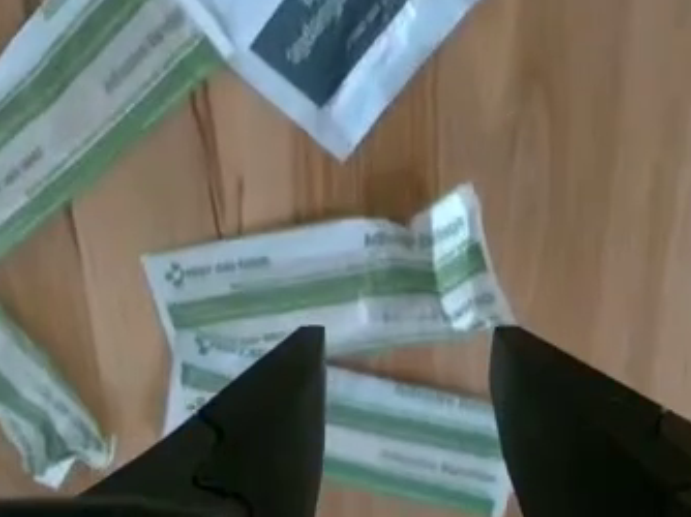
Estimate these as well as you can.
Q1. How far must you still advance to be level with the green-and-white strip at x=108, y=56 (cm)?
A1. 5.5 cm.

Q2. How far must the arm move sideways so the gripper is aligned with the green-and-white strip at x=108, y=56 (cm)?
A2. Left: 6.5 cm.

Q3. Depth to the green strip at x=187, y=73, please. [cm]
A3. 14.5 cm.

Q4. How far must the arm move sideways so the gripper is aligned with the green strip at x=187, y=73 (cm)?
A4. Left: 4.7 cm.

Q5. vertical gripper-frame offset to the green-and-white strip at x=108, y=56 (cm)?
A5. Up: 4.1 cm.

